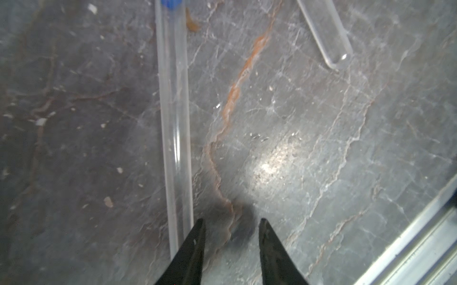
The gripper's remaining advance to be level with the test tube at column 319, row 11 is 5.8cm.
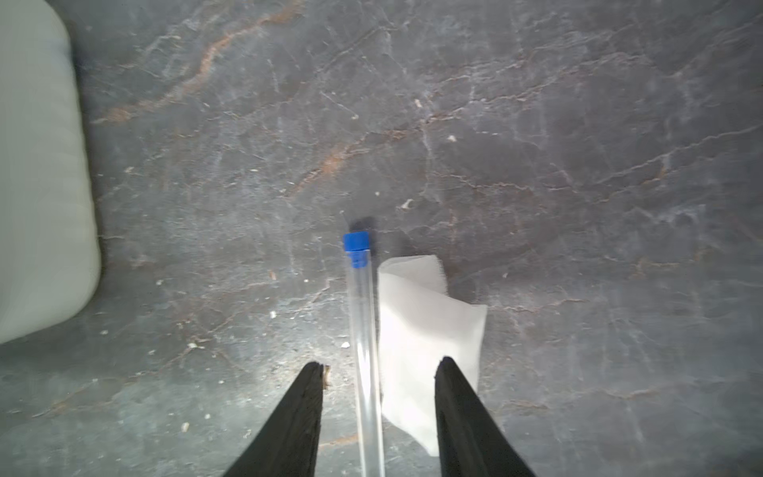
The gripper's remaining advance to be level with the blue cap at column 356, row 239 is 8.8cm.
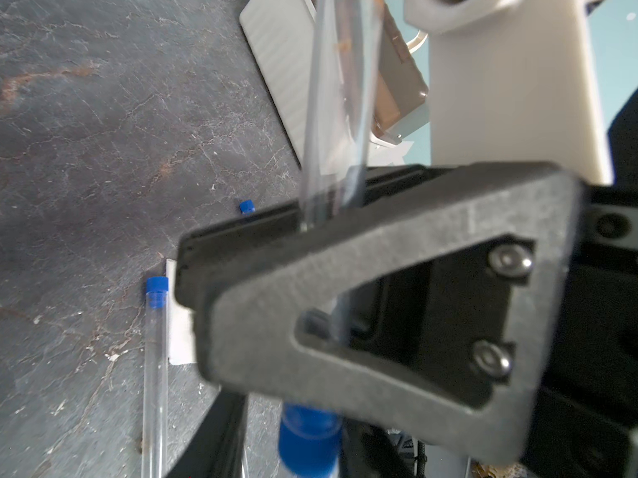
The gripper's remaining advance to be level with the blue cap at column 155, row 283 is 10.6cm.
